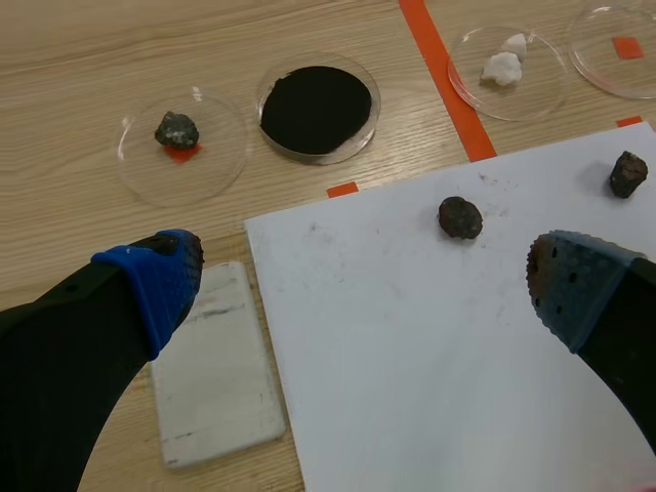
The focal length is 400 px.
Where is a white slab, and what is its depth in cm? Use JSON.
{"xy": [219, 409], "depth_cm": 21.4}
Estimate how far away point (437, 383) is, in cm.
22.8
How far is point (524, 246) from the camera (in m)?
0.26
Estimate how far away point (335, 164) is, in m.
0.28
